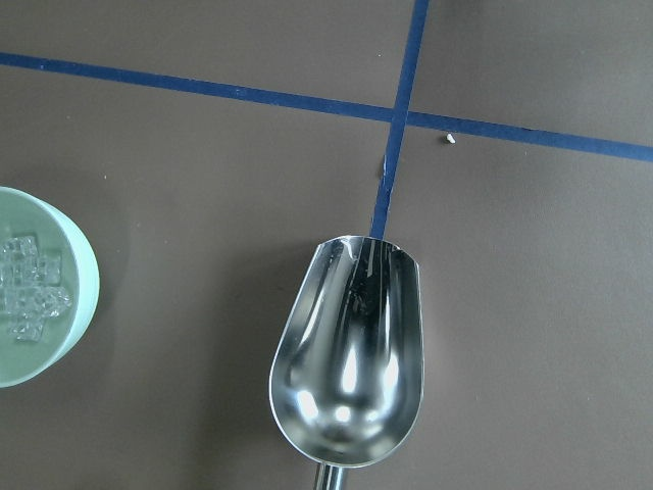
Let me check the distance from the surface at (144, 107) to the surface at (644, 80). Roughly is fine.
About 361 mm.

Quick one: depth of the surface at (592, 418)? Roughly is fine.
About 319 mm.

please estimate depth for the empty shiny metal scoop at (347, 353)
Roughly is fine.
About 312 mm.

